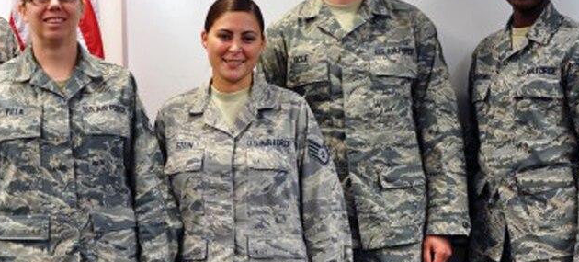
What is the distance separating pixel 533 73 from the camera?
2384 millimetres

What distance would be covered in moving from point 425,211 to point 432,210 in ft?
0.08

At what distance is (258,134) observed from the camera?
2.17 m

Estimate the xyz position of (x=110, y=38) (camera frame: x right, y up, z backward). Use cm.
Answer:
(-65, 34, -284)

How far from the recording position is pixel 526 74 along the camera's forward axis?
7.87 feet

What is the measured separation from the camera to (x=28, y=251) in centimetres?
199

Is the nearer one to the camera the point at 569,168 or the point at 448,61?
the point at 569,168

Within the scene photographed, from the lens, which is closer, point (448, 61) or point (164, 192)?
point (164, 192)

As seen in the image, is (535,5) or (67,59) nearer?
(67,59)

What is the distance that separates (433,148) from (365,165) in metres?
0.23

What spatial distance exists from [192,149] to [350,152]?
1.69 ft

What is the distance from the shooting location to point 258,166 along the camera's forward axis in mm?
2125

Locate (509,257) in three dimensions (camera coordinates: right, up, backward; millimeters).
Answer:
(684, -394, -2433)

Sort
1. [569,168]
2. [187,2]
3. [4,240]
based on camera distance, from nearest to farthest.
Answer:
[4,240] < [569,168] < [187,2]

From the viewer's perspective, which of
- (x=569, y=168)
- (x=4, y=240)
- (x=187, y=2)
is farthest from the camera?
(x=187, y=2)

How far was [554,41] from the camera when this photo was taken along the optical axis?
7.83 ft

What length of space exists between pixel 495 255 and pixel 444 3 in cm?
95

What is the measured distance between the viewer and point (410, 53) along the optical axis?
97.3 inches

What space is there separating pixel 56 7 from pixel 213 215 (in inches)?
26.9

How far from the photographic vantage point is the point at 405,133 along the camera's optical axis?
2.43 meters

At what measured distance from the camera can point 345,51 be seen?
244 cm

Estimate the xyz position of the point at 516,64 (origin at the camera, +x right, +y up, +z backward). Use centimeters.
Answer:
(71, 21, -244)

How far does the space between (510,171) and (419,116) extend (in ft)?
1.07
